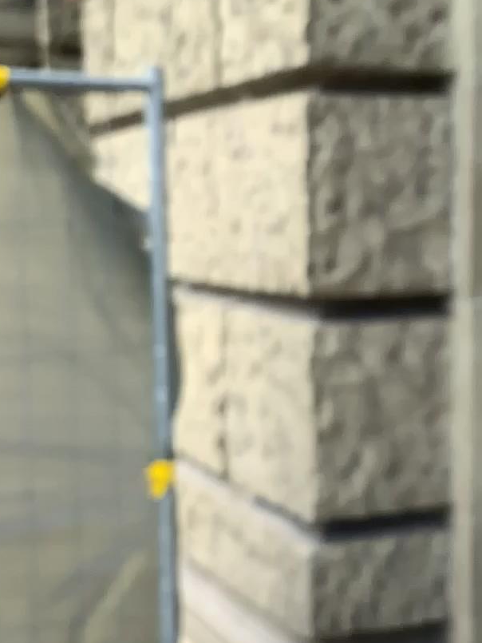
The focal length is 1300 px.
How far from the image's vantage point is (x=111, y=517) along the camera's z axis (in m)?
3.13

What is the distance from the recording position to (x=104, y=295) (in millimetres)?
3000

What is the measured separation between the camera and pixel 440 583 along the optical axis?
3068 millimetres

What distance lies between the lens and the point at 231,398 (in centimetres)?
321

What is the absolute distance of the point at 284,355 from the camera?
3.04m

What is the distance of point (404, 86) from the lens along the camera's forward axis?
2.93 m

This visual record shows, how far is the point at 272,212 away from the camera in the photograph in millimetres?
3027

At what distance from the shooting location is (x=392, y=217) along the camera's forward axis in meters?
2.94

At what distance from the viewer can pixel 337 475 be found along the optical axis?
294 cm
